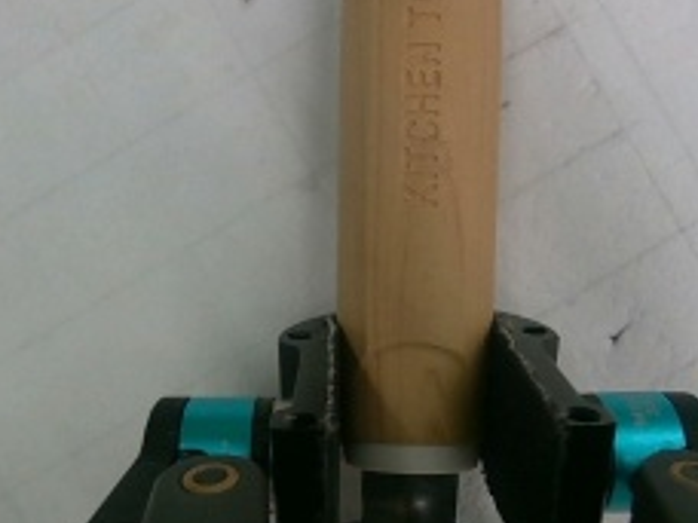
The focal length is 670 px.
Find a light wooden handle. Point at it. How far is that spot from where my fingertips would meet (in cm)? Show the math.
Where the fingertips would meet: pixel (394, 384), depth ~ 11.2 cm
Light wooden handle: pixel (420, 22), depth ~ 8.1 cm
Ahead = object depth - fingertip depth = 8.1 - 11.2 = -3.1 cm
Right of the fingertips ~ 0.1 cm
Down from the fingertips ~ -4.6 cm
Total distance = sqrt(ahead**2 + right**2 + down**2) = sqrt((-3.1)**2 + 0.1**2 + (-4.6)**2) = 5.5 cm
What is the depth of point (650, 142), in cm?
10.9
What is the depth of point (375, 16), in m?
0.082
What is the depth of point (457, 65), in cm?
8.2
